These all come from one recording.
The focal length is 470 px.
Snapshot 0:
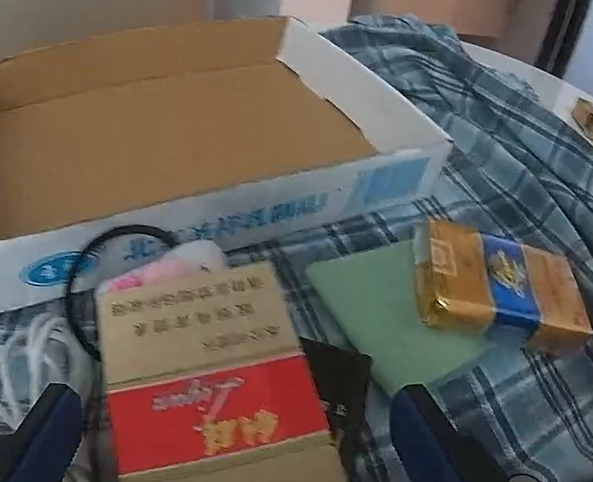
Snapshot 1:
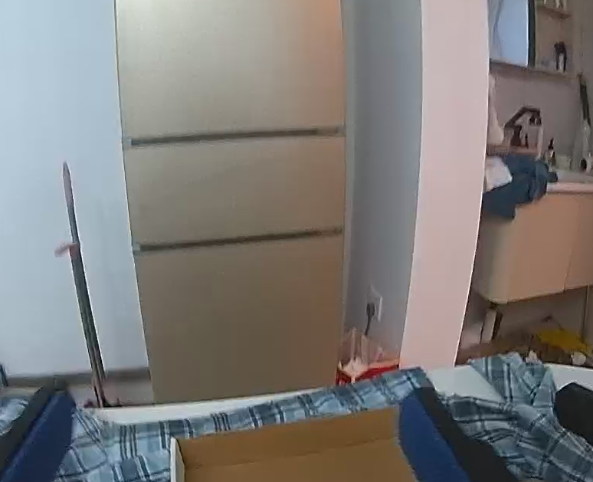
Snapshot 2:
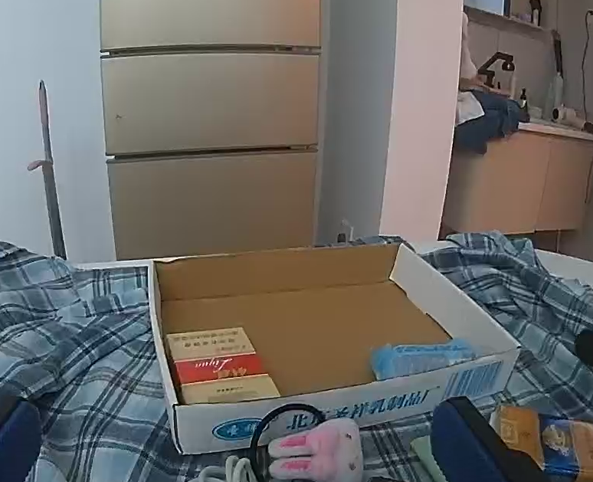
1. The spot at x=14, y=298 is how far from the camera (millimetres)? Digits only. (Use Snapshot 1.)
1470
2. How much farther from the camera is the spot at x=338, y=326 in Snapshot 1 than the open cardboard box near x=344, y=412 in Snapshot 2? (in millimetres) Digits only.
991
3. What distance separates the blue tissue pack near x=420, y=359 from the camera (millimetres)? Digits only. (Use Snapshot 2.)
298
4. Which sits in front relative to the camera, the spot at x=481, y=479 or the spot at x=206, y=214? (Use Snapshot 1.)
spot at x=481, y=479
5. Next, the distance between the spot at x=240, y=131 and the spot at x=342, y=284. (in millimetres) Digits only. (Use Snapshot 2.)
737
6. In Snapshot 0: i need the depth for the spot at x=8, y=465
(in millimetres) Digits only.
66
